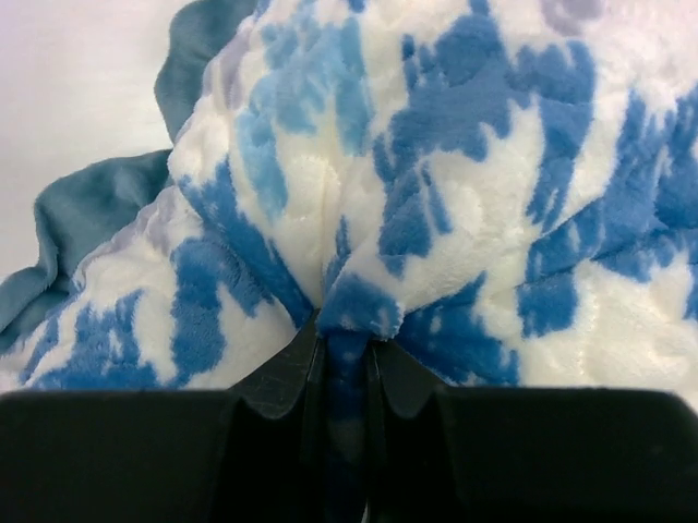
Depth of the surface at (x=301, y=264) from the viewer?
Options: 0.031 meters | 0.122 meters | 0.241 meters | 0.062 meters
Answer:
0.122 meters
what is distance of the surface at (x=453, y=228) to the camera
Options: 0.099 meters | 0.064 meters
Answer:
0.099 meters
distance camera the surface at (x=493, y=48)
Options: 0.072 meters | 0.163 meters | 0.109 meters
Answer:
0.109 meters
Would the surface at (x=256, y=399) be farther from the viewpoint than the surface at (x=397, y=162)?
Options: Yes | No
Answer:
No
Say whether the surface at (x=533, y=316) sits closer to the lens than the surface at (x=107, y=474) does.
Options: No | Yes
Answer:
No
